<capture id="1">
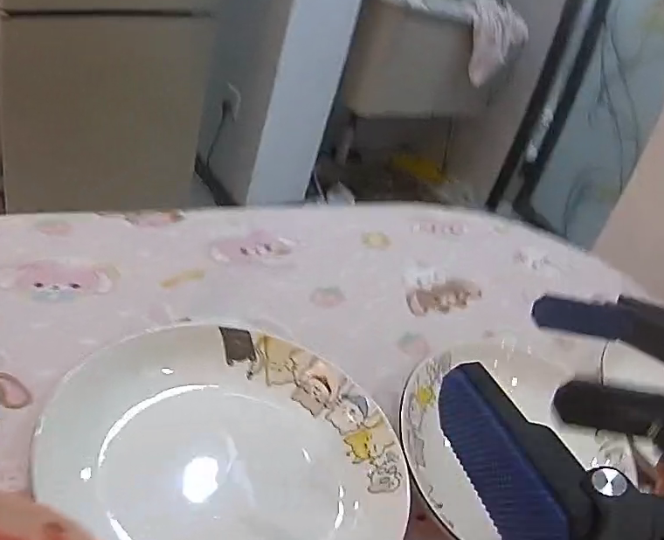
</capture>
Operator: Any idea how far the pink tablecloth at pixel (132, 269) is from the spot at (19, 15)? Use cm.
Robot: 87.2 centimeters
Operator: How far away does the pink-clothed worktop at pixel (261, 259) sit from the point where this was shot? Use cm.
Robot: 47.1 centimeters
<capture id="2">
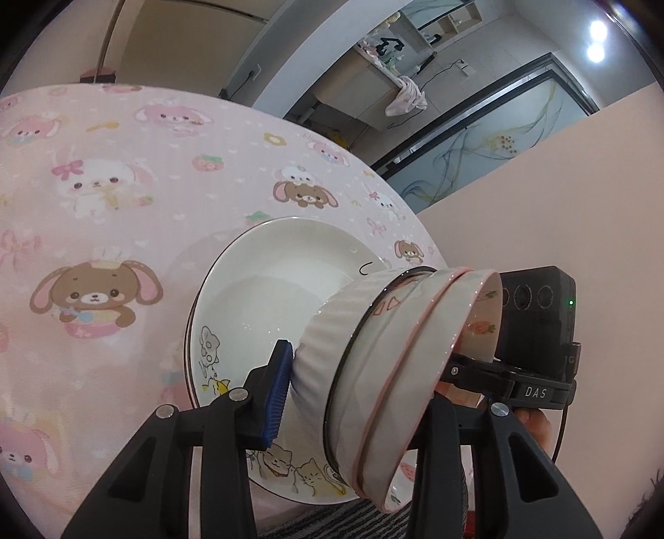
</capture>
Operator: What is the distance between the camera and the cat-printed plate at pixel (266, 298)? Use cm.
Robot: 17.8 centimeters
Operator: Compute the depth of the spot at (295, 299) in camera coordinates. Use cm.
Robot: 19.6 centimeters
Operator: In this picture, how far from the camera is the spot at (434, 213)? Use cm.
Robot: 61.3 centimeters
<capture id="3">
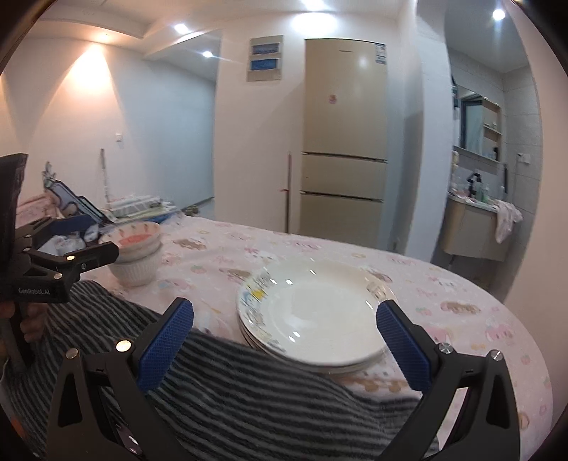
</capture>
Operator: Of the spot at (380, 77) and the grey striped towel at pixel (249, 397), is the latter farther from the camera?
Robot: no
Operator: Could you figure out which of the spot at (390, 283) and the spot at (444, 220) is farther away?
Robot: the spot at (444, 220)
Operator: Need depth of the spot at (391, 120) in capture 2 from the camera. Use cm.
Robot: 158.2 centimeters
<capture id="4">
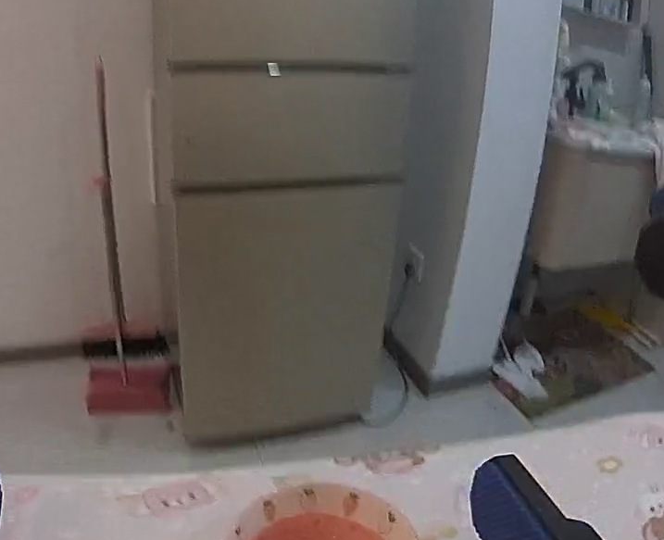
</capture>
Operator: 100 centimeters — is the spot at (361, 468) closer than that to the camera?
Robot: yes
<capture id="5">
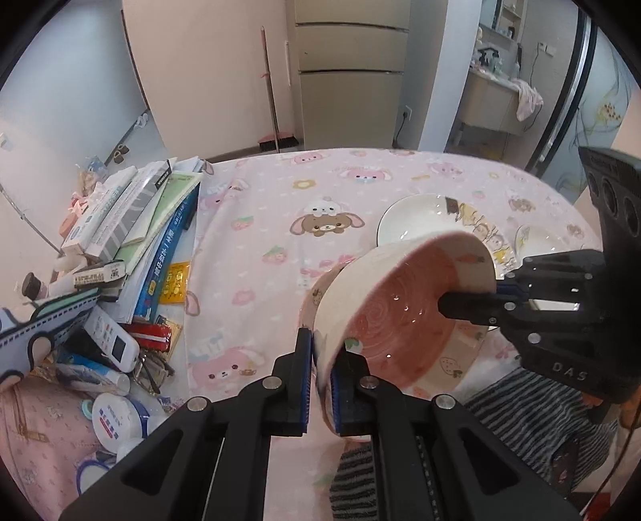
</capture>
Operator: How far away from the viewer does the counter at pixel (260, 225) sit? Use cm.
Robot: 33.2 centimeters
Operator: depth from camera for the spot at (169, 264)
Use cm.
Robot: 30.0 centimeters
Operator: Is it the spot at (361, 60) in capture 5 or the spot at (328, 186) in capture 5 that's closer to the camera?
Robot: the spot at (328, 186) in capture 5
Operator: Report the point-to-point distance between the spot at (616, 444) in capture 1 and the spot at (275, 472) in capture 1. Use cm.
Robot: 27.8 centimeters
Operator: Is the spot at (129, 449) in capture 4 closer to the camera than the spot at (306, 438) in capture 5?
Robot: no
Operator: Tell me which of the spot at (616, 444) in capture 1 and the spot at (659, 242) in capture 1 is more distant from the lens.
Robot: the spot at (659, 242) in capture 1
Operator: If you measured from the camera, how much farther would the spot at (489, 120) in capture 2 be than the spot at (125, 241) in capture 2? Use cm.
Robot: 126.4 centimeters
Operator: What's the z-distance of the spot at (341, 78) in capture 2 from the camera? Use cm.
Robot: 109.1 centimeters
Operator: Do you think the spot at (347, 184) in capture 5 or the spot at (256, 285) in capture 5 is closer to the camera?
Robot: the spot at (256, 285) in capture 5
